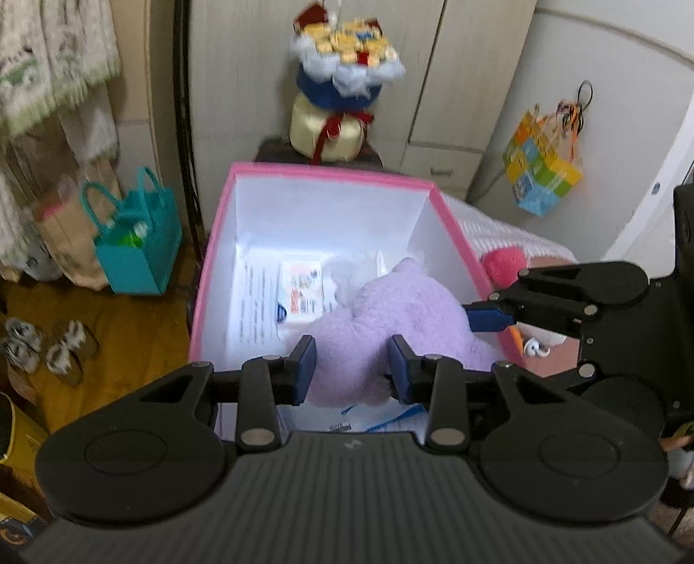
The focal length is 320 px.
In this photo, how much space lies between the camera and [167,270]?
87.9 centimetres

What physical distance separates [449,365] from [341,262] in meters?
0.275

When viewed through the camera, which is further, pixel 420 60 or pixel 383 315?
pixel 420 60

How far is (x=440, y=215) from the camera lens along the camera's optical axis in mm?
307

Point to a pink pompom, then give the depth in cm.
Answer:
(505, 264), 34.7 cm

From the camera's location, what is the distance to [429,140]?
41.73 inches

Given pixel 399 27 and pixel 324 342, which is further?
pixel 399 27

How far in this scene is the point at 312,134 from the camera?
73.7 centimetres

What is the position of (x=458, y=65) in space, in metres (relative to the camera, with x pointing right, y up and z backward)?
(0.349, 0.652, -0.856)

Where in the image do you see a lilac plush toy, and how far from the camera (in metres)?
[403,316], 0.160 metres

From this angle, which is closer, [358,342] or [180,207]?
[358,342]

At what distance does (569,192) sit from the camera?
75.8 centimetres

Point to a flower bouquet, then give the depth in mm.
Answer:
(342, 82), 586 mm

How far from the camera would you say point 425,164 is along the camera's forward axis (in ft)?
3.725

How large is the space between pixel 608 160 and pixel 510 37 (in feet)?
1.779

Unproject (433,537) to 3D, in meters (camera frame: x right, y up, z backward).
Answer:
(0.013, -0.041, -0.035)

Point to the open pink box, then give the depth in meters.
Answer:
[329, 180], 0.304 meters

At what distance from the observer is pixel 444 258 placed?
11.77 inches

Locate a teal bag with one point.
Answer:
(139,242)

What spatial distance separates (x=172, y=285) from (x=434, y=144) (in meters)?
1.081

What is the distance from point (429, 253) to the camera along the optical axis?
32.6 cm

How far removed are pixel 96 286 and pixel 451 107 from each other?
132.1 cm
